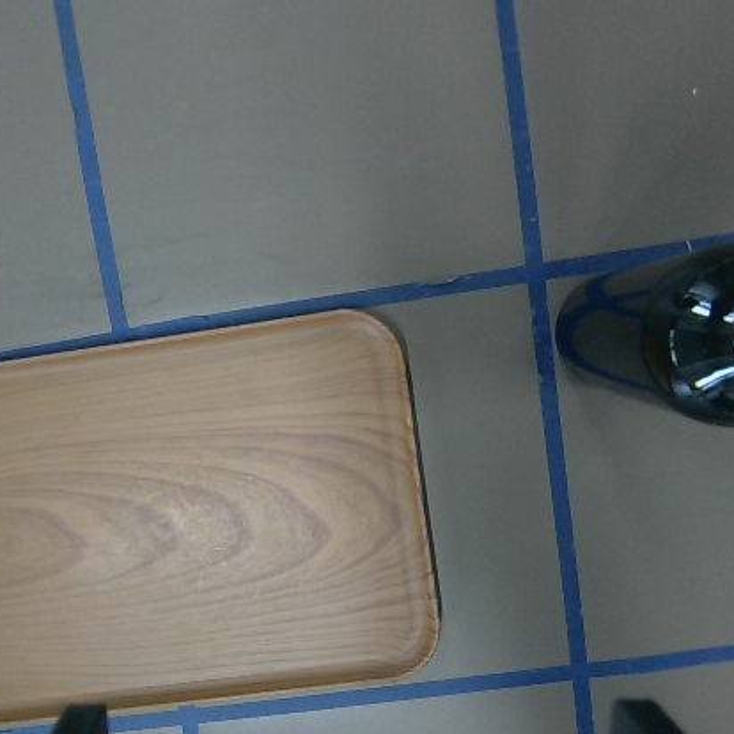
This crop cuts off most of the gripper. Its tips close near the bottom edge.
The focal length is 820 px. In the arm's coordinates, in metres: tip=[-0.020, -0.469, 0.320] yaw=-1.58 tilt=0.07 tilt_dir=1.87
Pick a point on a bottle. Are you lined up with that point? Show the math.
Bottle: at (729, 332)
Spot straight below the gripper: (350, 454)
Gap right in the image: about 0.137 m
Gap up in the image: about 0.072 m
Image right, in the arm's axes = (cos(yaw), sin(yaw)) = (cos(-1.58), sin(-1.58)) = (-0.009, -1.000)
Image up, in the arm's axes = (-sin(yaw), cos(yaw)) = (1.000, -0.009)
Move = gap right * image right + gap up * image up = 0.137 * (-0.009, -1.000) + 0.072 * (1.000, -0.009) = (0.071, -0.138) m
New position = tip + move = (-0.020, -0.469) + (0.071, -0.138) = (0.051, -0.607) m
Length of the move = sqrt(0.071^2 + (-0.138)^2) = 0.155 m
Lined up (within 0.02 m)? 0.155 >= 0.02, so no
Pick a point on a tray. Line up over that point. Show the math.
Tray: at (172, 518)
Spot straight below the gripper: (350, 454)
Gap right in the image: about -0.108 m
Gap up in the image: about -0.039 m
Image right, in the arm's axes = (cos(yaw), sin(yaw)) = (cos(-1.58), sin(-1.58)) = (-0.009, -1.000)
Image up, in the arm's axes = (-sin(yaw), cos(yaw)) = (1.000, -0.009)
Move = gap right * image right + gap up * image up = -0.108 * (-0.009, -1.000) + (-0.039) * (1.000, -0.009) = (-0.038, 0.108) m
New position = tip + move = (-0.020, -0.469) + (-0.038, 0.108) = (-0.058, -0.361) m
Length of the move = sqrt((-0.038)^2 + 0.108^2) = 0.114 m
Already lined up (within 0.02 m)? 0.114 >= 0.02, so no
